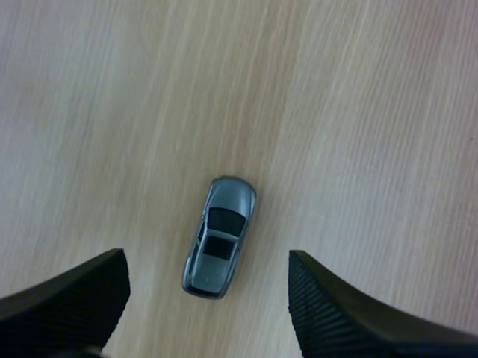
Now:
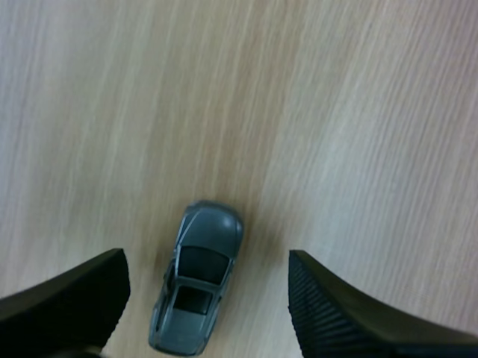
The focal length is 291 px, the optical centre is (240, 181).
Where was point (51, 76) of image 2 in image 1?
[113, 84]
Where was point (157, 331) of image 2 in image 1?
[189, 274]
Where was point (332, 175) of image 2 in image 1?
[324, 158]
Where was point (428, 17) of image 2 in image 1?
[391, 41]
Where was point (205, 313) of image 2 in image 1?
[228, 259]
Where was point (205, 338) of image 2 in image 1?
[227, 281]
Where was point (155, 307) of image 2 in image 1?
[188, 256]
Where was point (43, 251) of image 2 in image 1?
[99, 218]
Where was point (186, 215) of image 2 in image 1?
[212, 185]
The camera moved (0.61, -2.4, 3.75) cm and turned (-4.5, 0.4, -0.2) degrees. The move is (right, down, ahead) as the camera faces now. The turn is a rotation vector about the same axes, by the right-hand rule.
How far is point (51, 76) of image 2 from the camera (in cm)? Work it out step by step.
Same point in image 1: (113, 84)
Lens distortion: small
Without the rotation = (113, 84) rotated by (4.5, -0.4, 0.2) degrees = (107, 57)
Parallax in x = 107 - 51 = 56 px
Pixels from centre = 107 - 240 = -133 px
Depth = (focal length * move right - pixels from centre * move ahead) / parallax = (291 * 0.61 - (-133) * 3.75) / 56 = (177.51 - (-498.75)) / 56 = 676.26 / 56 = 12.1 cm
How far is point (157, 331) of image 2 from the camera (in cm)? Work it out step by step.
Same point in image 1: (189, 274)
Lens distortion: small
Without the rotation = (189, 274) rotated by (4.5, -0.4, 0.2) degrees = (188, 249)
Parallax in y = 249 - 331 = -82 px
Pixels from centre = 249 - 181 = 68 px
Depth = (focal length * move down - pixels from centre * move ahead) / parallax = (291 * (-2.4) - 68 * 3.75) / (-82) = (-698.4 - 255) / (-82) = -953.4 / (-82) = 11.6 cm
